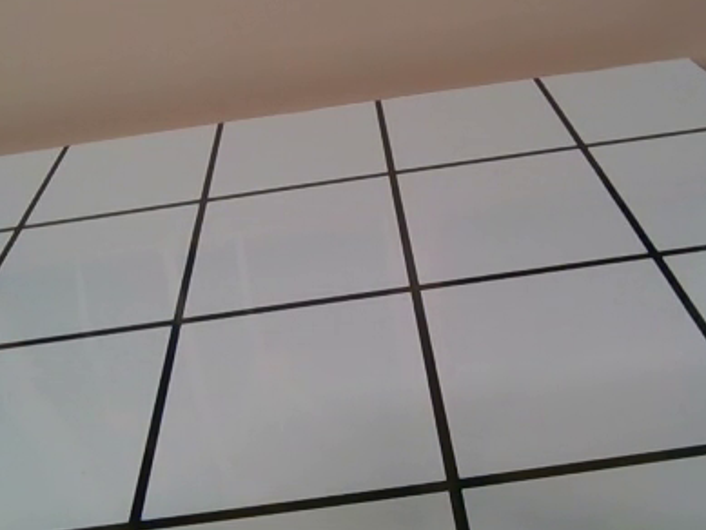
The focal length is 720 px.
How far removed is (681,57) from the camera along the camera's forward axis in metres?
0.468

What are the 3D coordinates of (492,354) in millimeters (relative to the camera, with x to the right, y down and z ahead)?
(51, 33, 259)

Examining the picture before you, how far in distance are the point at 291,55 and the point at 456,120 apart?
0.117 meters

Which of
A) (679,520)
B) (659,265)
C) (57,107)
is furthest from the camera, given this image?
(57,107)

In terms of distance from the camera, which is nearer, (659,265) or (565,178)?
(659,265)

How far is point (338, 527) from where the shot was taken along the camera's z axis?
0.208 m

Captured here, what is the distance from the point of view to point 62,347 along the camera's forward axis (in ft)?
0.974

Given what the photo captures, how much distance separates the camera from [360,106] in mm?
455

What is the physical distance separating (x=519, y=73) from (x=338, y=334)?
267 mm

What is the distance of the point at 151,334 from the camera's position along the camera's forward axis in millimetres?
296

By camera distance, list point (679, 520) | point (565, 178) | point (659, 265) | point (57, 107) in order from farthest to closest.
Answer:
point (57, 107)
point (565, 178)
point (659, 265)
point (679, 520)

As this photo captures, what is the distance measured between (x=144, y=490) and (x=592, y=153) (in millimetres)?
272

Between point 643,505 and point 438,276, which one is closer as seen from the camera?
point 643,505

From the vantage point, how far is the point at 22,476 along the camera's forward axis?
241 mm

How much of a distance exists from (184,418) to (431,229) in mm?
143

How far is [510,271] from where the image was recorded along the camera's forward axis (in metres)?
0.298

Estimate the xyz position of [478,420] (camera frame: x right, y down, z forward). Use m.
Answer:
(0.042, 0.052, 0.235)

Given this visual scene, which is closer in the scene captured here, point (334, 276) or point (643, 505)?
point (643, 505)

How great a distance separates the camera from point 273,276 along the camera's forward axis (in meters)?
0.317

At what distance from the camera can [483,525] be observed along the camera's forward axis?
20.2 centimetres

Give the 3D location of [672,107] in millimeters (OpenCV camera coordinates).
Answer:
(178, -87, 401)

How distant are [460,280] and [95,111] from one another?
29.6 centimetres

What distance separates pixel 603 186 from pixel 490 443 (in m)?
0.169
